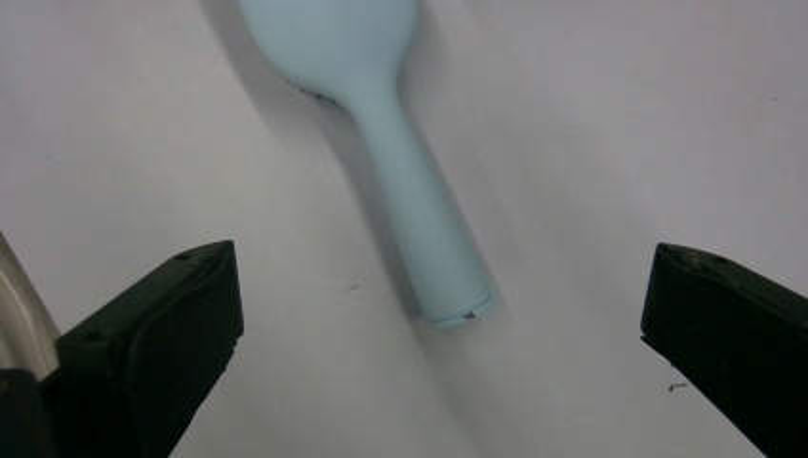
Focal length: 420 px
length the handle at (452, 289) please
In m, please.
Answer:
Around 0.10 m, longest side.
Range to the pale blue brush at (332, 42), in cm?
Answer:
Maybe 16 cm.
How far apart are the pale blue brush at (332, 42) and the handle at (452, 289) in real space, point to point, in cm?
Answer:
Best guess: 11 cm.
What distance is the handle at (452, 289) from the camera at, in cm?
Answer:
That's 16 cm.
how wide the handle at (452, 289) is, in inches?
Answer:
About 1 in across.
